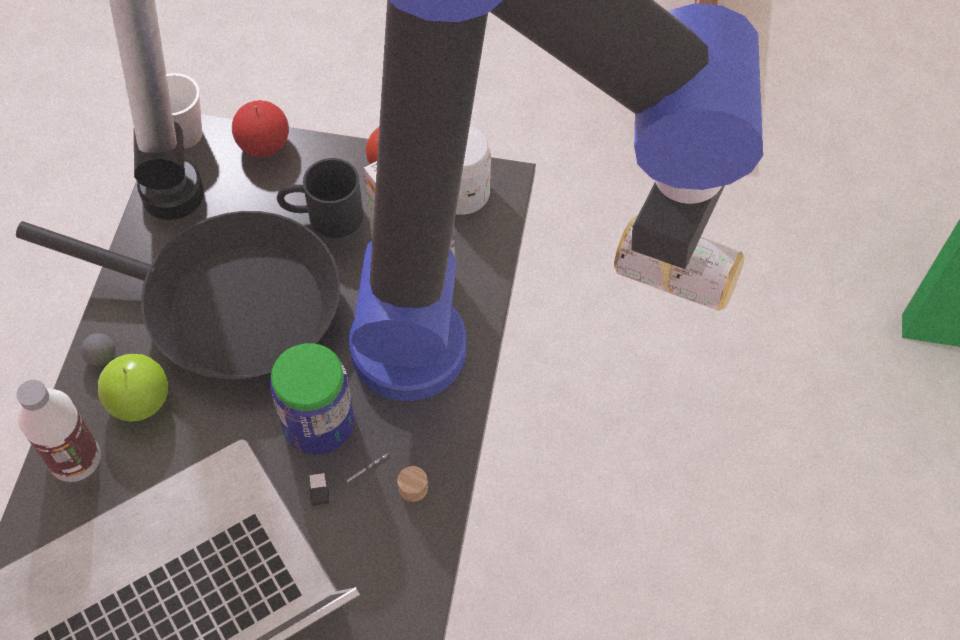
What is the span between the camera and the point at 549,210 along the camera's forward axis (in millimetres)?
2710

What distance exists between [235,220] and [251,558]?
17.32 inches

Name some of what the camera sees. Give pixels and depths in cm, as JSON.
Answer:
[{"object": "ball", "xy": [98, 350], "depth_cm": 145.3}, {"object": "plug", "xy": [318, 490], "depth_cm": 139.3}]

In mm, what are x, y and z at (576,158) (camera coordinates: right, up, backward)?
(219, 366, -2784)

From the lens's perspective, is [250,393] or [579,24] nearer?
[579,24]

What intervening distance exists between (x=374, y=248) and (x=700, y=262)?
1.101 feet

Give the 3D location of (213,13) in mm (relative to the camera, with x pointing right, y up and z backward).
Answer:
(-651, 749, -2997)

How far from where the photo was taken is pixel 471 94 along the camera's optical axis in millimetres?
1058

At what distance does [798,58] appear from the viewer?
2.944m

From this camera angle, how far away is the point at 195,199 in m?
1.584

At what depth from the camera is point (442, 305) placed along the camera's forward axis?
1362mm

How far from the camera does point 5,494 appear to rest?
2356mm

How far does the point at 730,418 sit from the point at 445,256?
1.320m

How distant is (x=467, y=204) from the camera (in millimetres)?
1578

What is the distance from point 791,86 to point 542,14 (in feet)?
6.913

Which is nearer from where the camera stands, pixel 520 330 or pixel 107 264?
pixel 107 264

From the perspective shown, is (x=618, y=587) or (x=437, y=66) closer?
(x=437, y=66)

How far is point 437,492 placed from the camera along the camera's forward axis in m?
1.405
